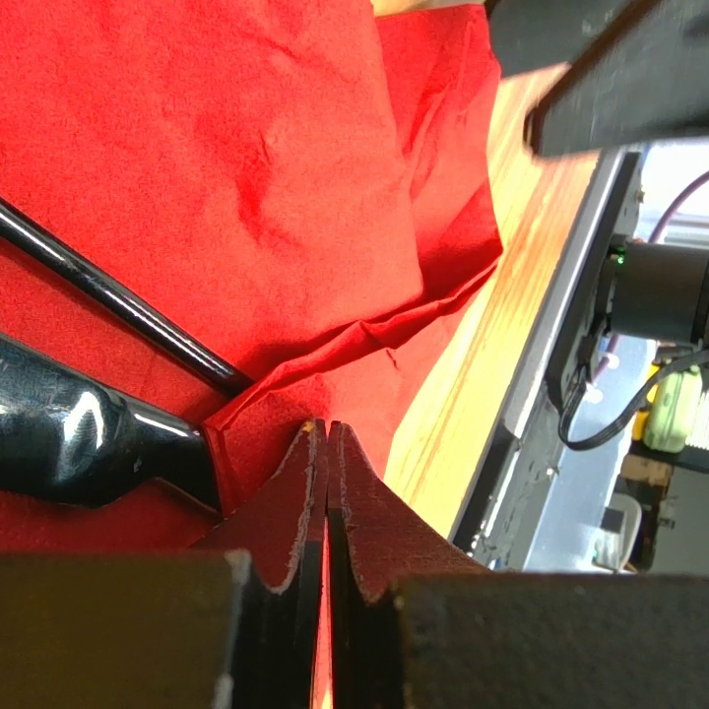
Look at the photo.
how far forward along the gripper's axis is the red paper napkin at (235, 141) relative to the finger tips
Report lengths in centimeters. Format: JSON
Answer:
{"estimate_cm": 2.3}
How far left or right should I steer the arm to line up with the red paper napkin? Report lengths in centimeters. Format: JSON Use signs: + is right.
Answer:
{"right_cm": -1.7}
